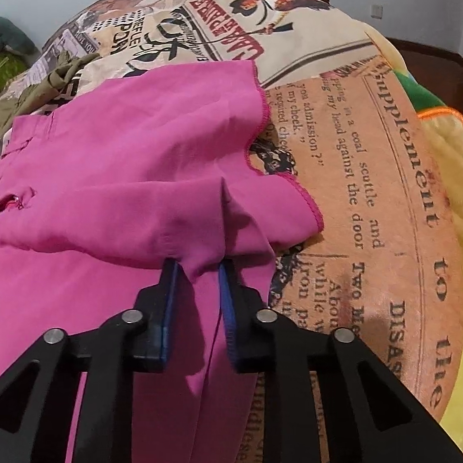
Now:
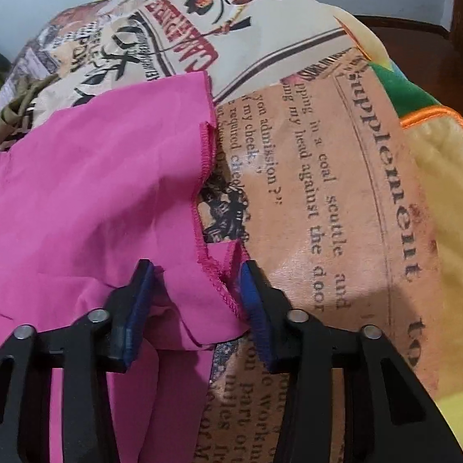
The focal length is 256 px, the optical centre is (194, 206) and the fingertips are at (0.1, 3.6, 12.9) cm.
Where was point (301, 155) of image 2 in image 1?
[337, 131]
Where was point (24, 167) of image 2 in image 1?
[68, 126]
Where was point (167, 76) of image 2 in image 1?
[219, 61]
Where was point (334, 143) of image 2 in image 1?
[364, 124]
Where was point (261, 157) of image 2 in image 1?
[305, 130]
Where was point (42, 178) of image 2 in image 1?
[89, 135]
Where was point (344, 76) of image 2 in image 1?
[371, 76]
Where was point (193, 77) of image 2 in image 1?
[243, 64]
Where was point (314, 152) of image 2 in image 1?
[347, 130]
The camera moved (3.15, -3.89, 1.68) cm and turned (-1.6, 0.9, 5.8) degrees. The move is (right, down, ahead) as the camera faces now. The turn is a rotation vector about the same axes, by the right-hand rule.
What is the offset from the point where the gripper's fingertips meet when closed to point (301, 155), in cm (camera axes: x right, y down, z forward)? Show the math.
Same point in image 1: (337, 131)
Lens distortion: too large to triangulate
Estimated depth ~ 14.4 cm
Right of the camera ~ 6.5 cm
Down from the camera ~ -3.1 cm
Offset = (right, down, depth) - fingertips = (6.5, -3.1, 14.4) - (0.1, 3.6, 12.9) = (6.4, -6.7, 1.5) cm
If I closed now, would that point be between the fingertips? no
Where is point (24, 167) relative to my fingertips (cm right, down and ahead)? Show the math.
Same point in image 1: (68, 126)
Lens distortion: too large to triangulate
Estimated depth ~ 22.4 cm
Right of the camera ~ -18.0 cm
Down from the camera ~ -4.1 cm
Offset = (right, down, depth) - fingertips = (-18.0, -4.1, 22.4) - (0.1, 3.6, 12.9) = (-18.1, -7.7, 9.5) cm
If I closed now, would that point be between the fingertips? no
